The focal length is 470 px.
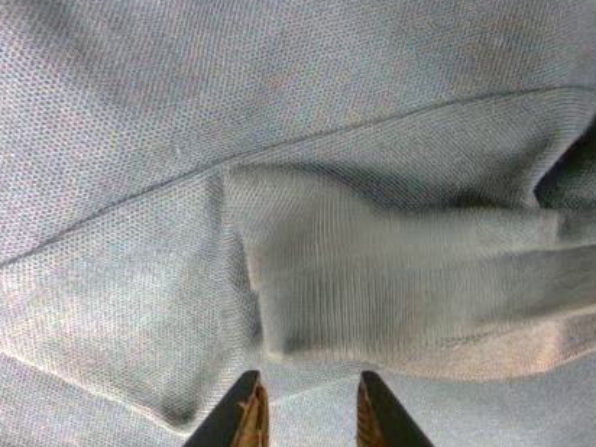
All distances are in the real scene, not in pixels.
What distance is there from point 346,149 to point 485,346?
2.91 inches

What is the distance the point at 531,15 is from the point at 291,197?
0.090m

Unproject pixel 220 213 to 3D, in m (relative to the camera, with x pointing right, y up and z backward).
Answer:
(-0.023, 0.003, -0.140)

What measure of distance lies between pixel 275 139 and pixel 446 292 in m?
0.066

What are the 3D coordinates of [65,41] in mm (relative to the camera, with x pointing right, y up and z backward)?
(-59, 47, -122)

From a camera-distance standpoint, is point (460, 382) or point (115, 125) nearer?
point (115, 125)

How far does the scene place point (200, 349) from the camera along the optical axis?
0.496 feet

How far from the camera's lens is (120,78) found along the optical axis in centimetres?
12.7

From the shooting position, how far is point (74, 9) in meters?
0.121

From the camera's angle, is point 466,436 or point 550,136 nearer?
point 550,136

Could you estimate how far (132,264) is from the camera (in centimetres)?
14.1

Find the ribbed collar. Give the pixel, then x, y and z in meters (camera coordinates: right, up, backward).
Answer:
(459, 277), at (0.046, -0.015, -0.133)

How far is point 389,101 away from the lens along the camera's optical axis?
0.138m

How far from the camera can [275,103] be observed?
13.4cm

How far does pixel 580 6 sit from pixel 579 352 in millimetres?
112

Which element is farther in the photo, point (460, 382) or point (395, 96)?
point (460, 382)

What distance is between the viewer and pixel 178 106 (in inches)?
5.14

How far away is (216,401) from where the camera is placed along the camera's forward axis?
0.157 meters
